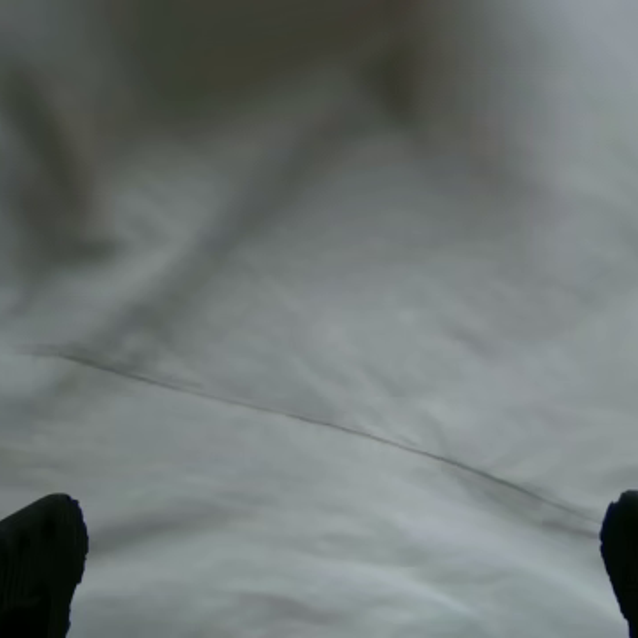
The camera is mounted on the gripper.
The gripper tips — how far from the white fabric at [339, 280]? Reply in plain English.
The white fabric is located 0.088 metres from the end effector's fingertips.

